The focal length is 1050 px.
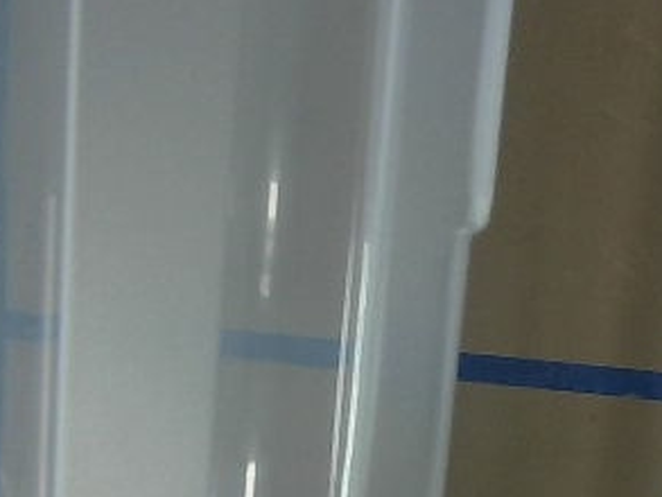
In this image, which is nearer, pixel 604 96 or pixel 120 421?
pixel 604 96

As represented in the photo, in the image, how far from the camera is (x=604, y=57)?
0.331 m

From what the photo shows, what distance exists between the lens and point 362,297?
1.145 feet

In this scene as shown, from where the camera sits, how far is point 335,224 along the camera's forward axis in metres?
0.347

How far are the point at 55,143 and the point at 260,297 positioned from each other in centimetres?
8.0

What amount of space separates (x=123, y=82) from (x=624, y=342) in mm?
182

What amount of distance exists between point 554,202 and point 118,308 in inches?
5.80

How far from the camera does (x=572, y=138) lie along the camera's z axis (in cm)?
33.6

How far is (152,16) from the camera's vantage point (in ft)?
1.136

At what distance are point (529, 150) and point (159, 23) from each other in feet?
0.403

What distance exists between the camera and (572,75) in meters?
0.333

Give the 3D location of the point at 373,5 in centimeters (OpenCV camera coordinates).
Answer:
(1.4, -7.6, 33.8)

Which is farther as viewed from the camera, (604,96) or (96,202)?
(96,202)

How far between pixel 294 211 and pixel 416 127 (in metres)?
0.048

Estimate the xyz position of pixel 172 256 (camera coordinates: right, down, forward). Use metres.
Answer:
(-0.051, 0.003, 0.354)

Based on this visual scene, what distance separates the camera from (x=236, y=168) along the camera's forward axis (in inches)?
13.73

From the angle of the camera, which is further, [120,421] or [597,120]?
[120,421]

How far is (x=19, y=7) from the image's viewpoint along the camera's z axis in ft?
1.149

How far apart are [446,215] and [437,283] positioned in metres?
0.023

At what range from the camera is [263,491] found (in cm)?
36.0

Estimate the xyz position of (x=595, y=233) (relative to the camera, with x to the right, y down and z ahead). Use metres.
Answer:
(0.086, -0.005, 0.338)
